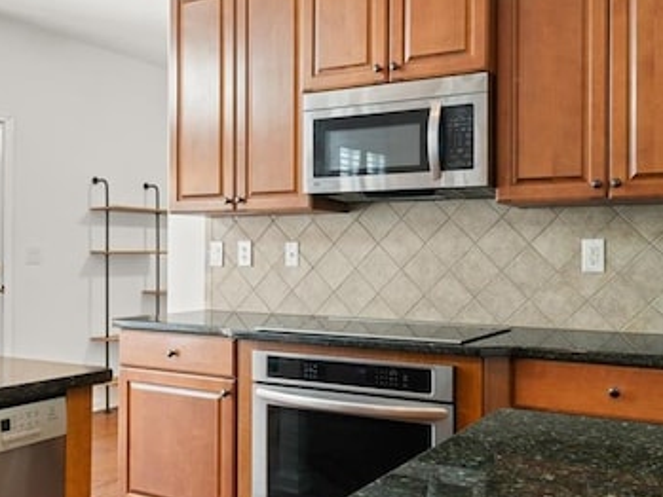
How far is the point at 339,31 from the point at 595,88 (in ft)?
3.23

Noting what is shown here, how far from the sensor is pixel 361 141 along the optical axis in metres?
2.86

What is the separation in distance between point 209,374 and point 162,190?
11.6 ft

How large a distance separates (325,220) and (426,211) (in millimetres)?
478

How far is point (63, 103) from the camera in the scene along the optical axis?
5299 millimetres

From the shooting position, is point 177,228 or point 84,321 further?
point 84,321

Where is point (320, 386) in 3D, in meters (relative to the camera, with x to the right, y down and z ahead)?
(-0.04, 0.48, 2.62)

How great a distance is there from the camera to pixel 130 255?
5.88 meters

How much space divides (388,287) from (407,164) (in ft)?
2.17

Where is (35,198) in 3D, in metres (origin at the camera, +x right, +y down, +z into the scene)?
(-2.02, -0.34, 5.09)

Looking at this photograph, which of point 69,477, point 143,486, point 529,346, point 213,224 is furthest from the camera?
point 213,224

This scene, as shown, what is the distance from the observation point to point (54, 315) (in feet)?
17.1

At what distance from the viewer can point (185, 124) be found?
11.1ft

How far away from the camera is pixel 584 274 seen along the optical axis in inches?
112

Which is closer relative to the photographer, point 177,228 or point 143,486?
point 143,486

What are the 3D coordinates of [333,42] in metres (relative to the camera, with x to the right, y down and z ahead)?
(0.01, -0.80, 2.94)

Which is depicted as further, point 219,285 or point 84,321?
point 84,321

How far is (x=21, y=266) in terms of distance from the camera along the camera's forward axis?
196 inches

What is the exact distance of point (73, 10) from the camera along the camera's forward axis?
4728 millimetres

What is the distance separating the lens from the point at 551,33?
8.57 feet

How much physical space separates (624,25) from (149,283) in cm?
446

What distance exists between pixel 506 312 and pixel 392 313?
1.60 feet

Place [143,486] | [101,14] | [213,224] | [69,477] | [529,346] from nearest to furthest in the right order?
1. [69,477]
2. [529,346]
3. [143,486]
4. [213,224]
5. [101,14]
